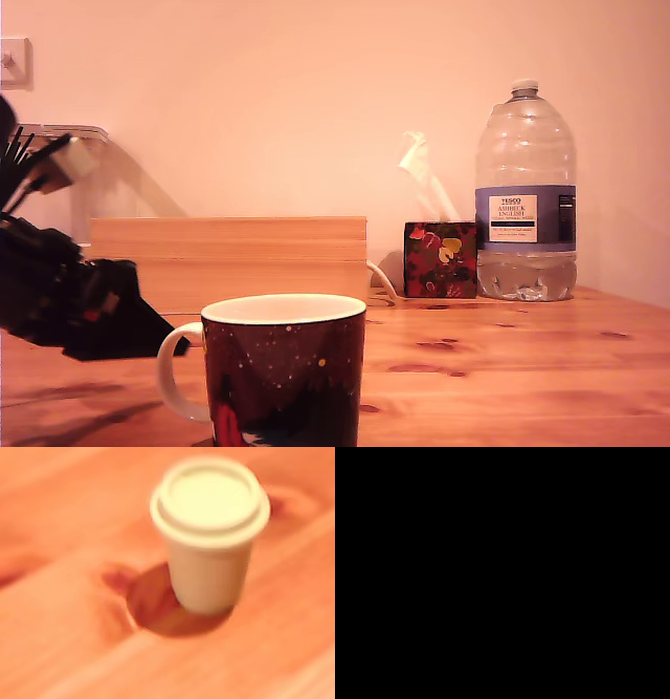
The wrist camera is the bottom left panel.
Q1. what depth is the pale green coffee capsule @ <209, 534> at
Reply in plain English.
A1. Looking through the camera, the pale green coffee capsule @ <209, 534> is about 0.179 m away.

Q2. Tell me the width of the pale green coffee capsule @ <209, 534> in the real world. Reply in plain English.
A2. Width-wise, the pale green coffee capsule @ <209, 534> comes in at 0.033 m.

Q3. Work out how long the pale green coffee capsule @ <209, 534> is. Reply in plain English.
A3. Based on the photo, the length of the pale green coffee capsule @ <209, 534> is estimated at 0.049 m.

